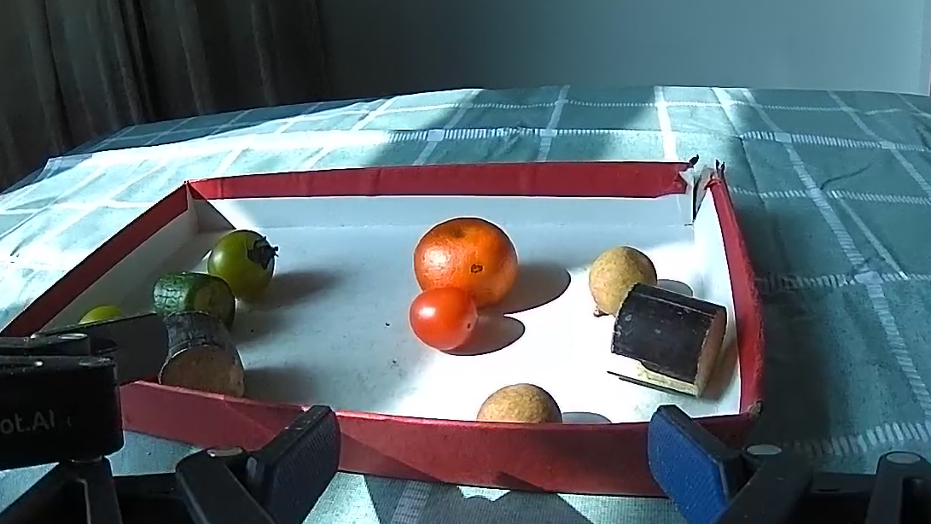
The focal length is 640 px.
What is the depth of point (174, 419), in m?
0.205
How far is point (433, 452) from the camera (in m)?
0.181
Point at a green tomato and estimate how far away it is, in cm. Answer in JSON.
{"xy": [243, 255], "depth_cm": 29.1}
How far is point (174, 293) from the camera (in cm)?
26.4
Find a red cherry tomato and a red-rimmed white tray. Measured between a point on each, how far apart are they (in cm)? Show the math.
Red cherry tomato: at (442, 317), depth ≈ 25.2 cm
Red-rimmed white tray: at (328, 336), depth ≈ 27.3 cm
Difference across the image ≈ 5.3 cm
Depth difference = 27.3 - 25.2 = 2.1 cm
Straight-line distance = sqrt(difference across the image^2 + depth difference^2) = sqrt(5.3^2 + 2.1^2) = 5.7 cm
